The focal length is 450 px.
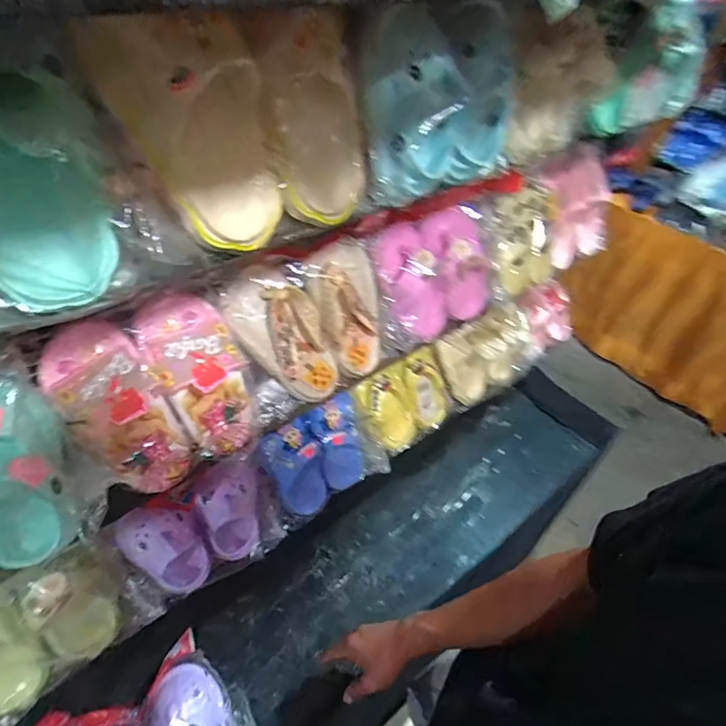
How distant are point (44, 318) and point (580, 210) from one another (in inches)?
31.42

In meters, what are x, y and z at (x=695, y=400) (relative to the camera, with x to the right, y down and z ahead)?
(1.464, 0.166, 1.973)

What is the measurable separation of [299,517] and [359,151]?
1.699 ft

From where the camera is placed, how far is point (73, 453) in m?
0.41

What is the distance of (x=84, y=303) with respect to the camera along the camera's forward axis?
0.28m

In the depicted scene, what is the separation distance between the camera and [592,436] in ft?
3.42

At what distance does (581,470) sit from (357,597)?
57.0cm

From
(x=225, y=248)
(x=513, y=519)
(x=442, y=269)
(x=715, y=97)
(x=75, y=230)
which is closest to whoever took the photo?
(x=75, y=230)

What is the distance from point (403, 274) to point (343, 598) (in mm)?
576

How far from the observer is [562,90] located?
1.712 ft

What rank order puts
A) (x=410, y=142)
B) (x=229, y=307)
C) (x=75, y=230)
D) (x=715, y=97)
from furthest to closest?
(x=715, y=97), (x=229, y=307), (x=410, y=142), (x=75, y=230)

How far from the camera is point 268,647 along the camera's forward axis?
73.1 cm

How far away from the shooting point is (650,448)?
6.285 feet

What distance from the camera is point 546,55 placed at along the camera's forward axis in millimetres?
440

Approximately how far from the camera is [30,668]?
50.6 centimetres

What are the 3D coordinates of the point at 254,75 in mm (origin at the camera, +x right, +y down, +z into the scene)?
(-71, -187, 292)

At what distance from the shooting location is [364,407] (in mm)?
749

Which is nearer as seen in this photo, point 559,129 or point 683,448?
point 559,129

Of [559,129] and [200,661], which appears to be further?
[200,661]

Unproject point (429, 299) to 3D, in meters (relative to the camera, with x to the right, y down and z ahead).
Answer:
(0.095, -0.090, 0.642)

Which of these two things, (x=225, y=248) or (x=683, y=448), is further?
(x=683, y=448)

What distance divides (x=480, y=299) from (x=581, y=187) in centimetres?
31.7

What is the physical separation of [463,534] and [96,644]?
2.011 feet
